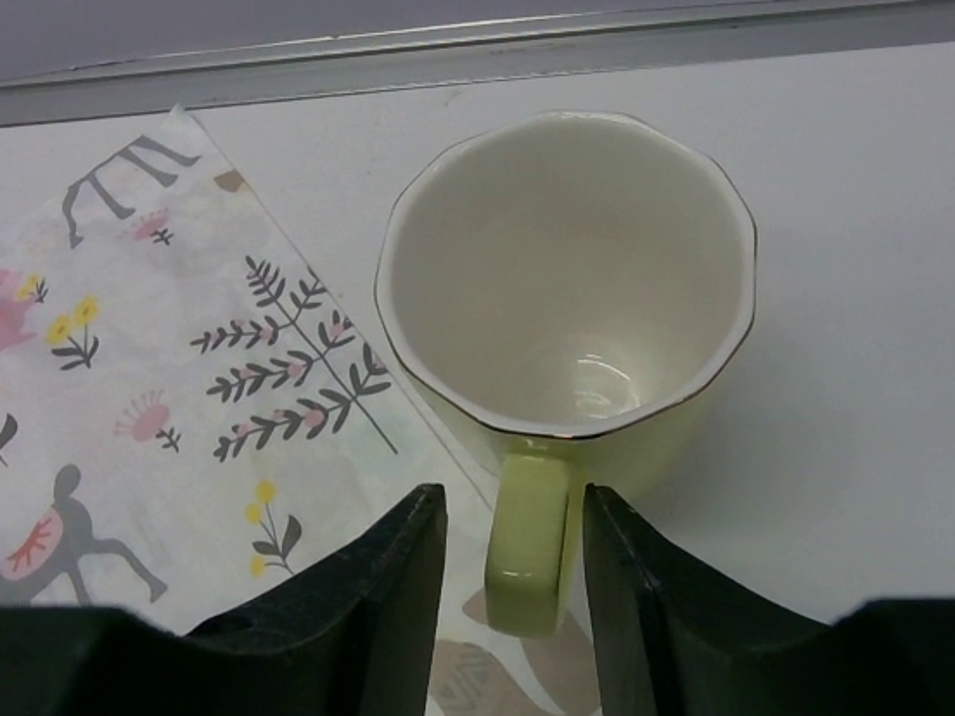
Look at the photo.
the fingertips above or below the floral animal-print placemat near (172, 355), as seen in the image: below
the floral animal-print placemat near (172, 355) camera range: 27.9 centimeters
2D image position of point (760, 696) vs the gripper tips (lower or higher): lower
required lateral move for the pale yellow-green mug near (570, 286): right
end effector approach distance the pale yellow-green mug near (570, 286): 6.7 centimeters
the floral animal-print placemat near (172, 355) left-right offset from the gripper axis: left by 14.1 centimeters
